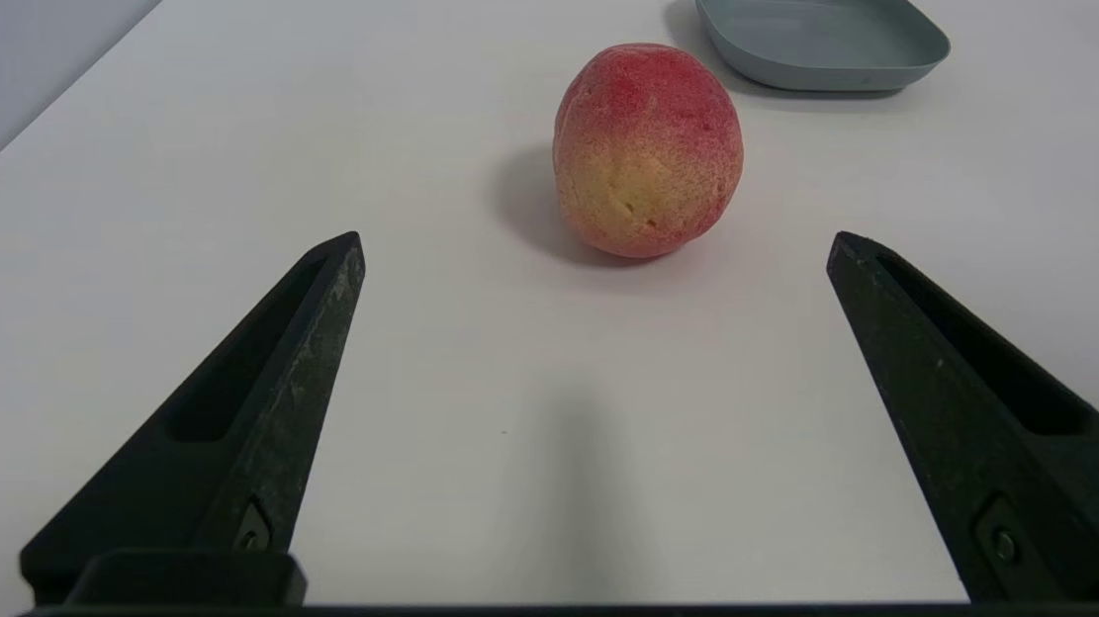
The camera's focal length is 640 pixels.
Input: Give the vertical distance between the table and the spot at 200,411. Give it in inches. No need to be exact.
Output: 4 inches.
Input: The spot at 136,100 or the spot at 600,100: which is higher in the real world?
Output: The spot at 600,100.
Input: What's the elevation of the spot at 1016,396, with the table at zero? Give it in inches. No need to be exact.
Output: 4 inches.
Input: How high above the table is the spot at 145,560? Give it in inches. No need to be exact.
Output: 4 inches.
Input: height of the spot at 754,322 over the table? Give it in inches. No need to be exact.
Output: 0 inches.
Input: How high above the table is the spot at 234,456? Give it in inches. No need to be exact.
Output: 4 inches.
